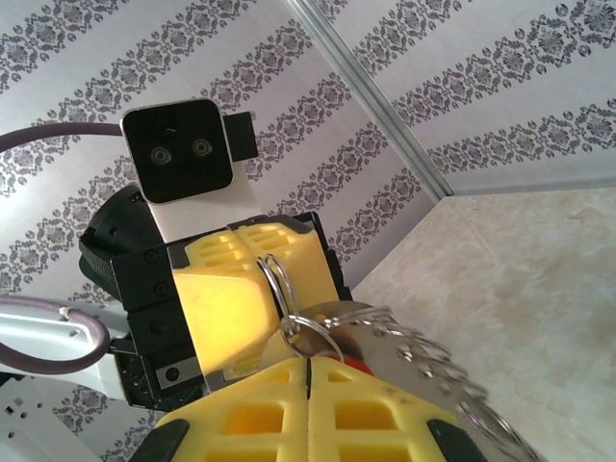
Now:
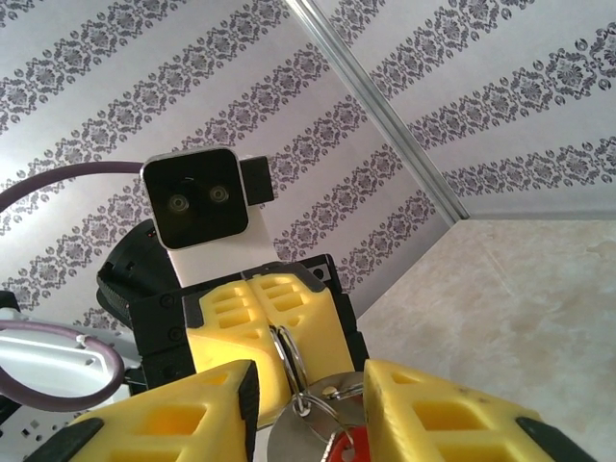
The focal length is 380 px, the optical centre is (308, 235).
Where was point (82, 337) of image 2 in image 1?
[65, 309]
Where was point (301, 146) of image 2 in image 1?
[285, 125]
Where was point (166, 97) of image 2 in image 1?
[145, 76]
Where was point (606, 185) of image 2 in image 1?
[587, 154]
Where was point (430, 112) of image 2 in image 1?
[414, 87]
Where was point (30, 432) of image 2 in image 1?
[14, 410]
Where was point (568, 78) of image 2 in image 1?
[549, 45]
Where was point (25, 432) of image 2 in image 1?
[9, 410]
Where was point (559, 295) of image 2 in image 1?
[542, 261]
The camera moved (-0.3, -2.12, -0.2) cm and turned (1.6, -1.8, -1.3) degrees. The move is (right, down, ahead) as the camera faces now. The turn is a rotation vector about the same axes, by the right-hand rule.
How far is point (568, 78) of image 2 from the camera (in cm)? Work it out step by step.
In image 1: (549, 45)
Lens distortion: small
Corrected for the turn = (549, 45) rotated by (-1.6, 1.8, 1.3) degrees = (567, 60)
Disparity in y = 60 − 78 = -18 px
Pixels from centre = 60 − 235 = -175 px
Depth = (focal length × move down − pixels from centre × move ahead) ÷ disparity = (380 × (-2.12) − (-175) × (-0.2)) ÷ (-18) = (-805.6 − 35) ÷ (-18) = -840.6 ÷ (-18) = 46.7 cm
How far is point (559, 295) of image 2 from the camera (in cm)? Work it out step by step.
In image 1: (542, 261)
Lens distortion: small
Corrected for the turn = (542, 261) rotated by (-1.6, 1.8, 1.3) degrees = (559, 278)
Disparity in y = 278 − 295 = -17 px
Pixels from centre = 278 − 235 = 43 px
Depth = (focal length × move down − pixels from centre × move ahead) ÷ disparity = (380 × (-2.12) − 43 × (-0.2)) ÷ (-17) = (-805.6 − (-8.6)) ÷ (-17) = -797 ÷ (-17) = 46.9 cm
